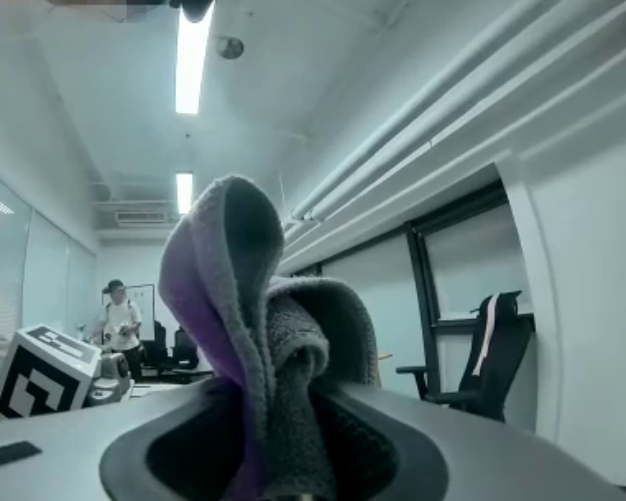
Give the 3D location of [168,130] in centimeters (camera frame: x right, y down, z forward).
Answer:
(-166.8, -144.5, 245.3)

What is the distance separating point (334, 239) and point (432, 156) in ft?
4.61

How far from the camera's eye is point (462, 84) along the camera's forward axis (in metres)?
1.00

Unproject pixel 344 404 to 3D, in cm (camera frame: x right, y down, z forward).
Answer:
(1.2, 5.2, 7.7)

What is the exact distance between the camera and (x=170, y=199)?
370.4 cm

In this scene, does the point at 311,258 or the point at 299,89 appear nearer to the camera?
the point at 299,89

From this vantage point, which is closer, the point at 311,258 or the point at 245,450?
the point at 245,450

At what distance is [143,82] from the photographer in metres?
1.76

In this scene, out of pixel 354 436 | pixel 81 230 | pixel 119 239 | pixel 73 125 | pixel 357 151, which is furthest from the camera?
pixel 119 239

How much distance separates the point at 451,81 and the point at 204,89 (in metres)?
2.17

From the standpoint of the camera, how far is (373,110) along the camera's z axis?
1864 millimetres

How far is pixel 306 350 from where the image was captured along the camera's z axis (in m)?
0.10

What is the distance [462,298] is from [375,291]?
100.7 centimetres

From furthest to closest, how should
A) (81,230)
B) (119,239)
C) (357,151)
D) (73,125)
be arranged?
(119,239), (81,230), (73,125), (357,151)

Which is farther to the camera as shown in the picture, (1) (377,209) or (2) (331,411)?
(1) (377,209)

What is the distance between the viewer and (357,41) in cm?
177.0

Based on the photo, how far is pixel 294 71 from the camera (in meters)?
2.02

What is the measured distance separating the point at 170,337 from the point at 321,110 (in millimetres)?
4254

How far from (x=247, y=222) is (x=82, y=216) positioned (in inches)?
174.04

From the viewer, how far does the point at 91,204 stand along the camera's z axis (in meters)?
3.06

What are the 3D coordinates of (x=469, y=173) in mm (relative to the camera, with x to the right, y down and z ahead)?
(939, -454, 1364)

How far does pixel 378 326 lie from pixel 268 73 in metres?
2.73

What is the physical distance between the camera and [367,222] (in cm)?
221.6
